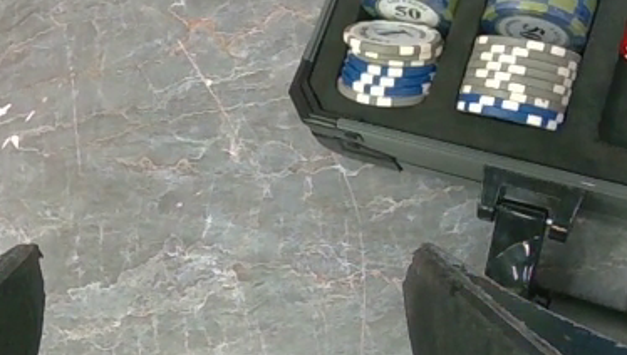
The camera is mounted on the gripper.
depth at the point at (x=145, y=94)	39.9 cm.
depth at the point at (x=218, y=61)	39.2 cm.
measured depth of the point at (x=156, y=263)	36.6 cm.
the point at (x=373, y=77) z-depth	29.9 cm.
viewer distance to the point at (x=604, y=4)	28.6 cm.
